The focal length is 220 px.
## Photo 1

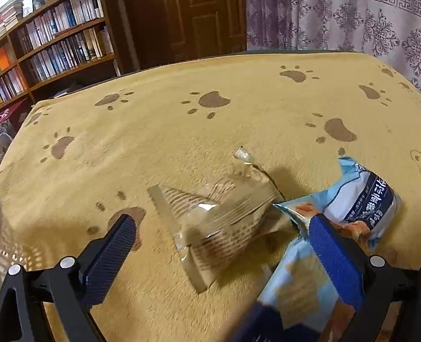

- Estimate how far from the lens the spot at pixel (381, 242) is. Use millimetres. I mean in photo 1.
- 133 mm
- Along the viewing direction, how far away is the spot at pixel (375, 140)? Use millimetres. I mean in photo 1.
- 202 mm
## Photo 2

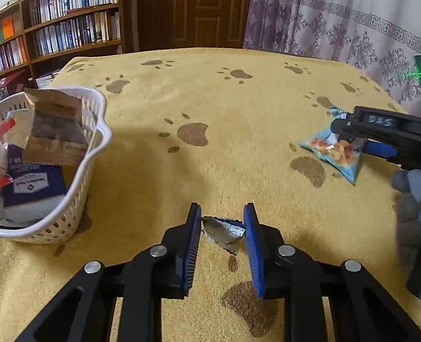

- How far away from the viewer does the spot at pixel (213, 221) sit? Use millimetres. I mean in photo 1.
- 128 mm
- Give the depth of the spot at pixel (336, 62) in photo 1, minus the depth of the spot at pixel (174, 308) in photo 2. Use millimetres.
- 202 mm
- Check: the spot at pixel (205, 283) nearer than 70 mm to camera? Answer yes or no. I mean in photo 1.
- no
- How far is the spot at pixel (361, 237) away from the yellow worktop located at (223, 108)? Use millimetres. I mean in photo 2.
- 236 mm
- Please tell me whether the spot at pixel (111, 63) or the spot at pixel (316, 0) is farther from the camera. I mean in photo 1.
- the spot at pixel (111, 63)
